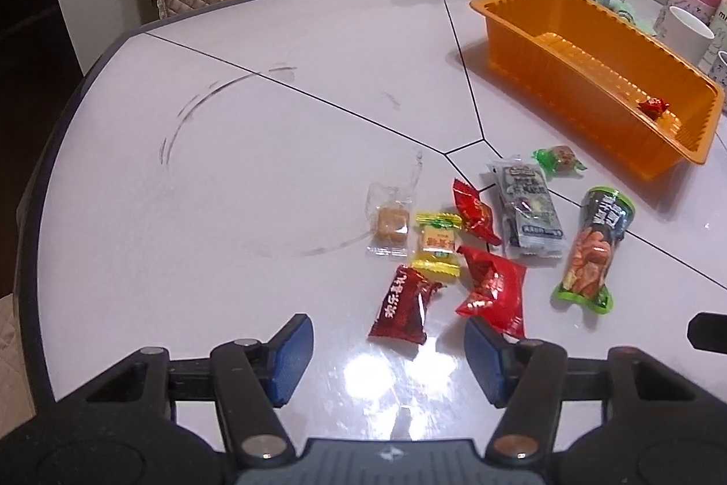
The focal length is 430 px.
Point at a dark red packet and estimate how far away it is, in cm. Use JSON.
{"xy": [402, 310], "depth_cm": 25.2}
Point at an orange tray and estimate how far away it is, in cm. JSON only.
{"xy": [553, 32], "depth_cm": 51.5}
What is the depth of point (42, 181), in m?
0.288
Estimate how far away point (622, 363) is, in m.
0.082
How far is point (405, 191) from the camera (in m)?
0.325
